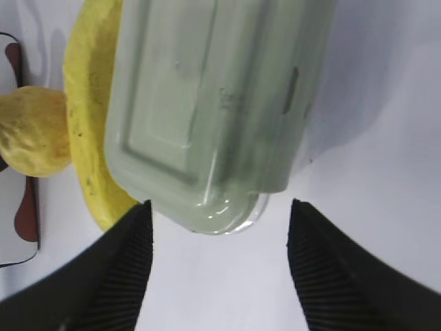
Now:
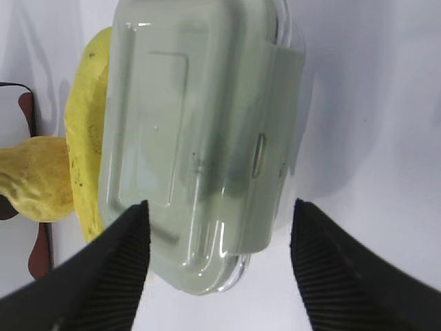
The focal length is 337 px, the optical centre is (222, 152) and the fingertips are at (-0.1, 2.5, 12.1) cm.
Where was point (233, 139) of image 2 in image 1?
[265, 73]
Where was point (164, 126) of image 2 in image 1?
[187, 61]
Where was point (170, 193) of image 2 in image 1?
[190, 133]
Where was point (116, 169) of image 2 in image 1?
[128, 110]
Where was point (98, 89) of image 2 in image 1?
[102, 34]
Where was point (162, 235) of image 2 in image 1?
[178, 175]
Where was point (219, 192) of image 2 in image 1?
[246, 128]
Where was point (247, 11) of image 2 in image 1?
out of view
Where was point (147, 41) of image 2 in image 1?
out of view
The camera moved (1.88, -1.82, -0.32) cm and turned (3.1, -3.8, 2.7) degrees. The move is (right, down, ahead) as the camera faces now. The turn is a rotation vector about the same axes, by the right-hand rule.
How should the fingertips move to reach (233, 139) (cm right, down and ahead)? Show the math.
Same point in image 1: (265, 73)
Lens distortion: small
With the camera's turn undone = (265, 73) rotated by (-3.1, 3.8, -2.7) degrees = (284, 89)
Parallax in x = 284 - 233 = 51 px
Pixels from centre = 284 - 222 = 62 px
Depth = (focal length × move right - pixels from centre × move ahead) / parallax = (337 × 1.88 - 62 × (-0.32)) / 51 = (633.56 - (-19.84)) / 51 = 653.4 / 51 = 12.8 cm
Right of the camera = (x - centre x) × depth / focal length = (233 - 222) × 12.8 / 337 = 0.4 cm
Down from the camera = (y - centre y) × depth / focal length = (139 - 152) × 12.8 / 337 = -0.5 cm
Offset = (right, down, depth) - fingertips = (0.4, -0.5, 12.8) - (-0.1, 2.5, 12.1) = (0.5, -3.0, 0.7) cm
If I closed now, would that point be between the fingertips? no
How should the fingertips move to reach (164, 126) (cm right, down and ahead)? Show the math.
Same point in image 1: (187, 61)
Lens distortion: small
With the camera's turn undone = (187, 61) rotated by (-3.1, 3.8, -2.7) degrees = (206, 82)
Parallax in y = 82 - 126 = -44 px
Pixels from centre = 82 - 152 = -70 px
Depth = (focal length × move down - pixels from centre × move ahead) / parallax = (337 × (-1.82) - (-70) × (-0.32)) / (-44) = (-613.34 - 22.4) / (-44) = -635.74 / (-44) = 14.4 cm
Right of the camera = (x - centre x) × depth / focal length = (164 - 222) × 14.4 / 337 = -2.5 cm
Down from the camera = (y - centre y) × depth / focal length = (126 - 152) × 14.4 / 337 = -1.1 cm
Offset = (right, down, depth) - fingertips = (-2.5, -1.1, 14.4) - (-0.1, 2.5, 12.1) = (-2.4, -3.6, 2.3) cm
If I closed now, would that point be between the fingertips? no
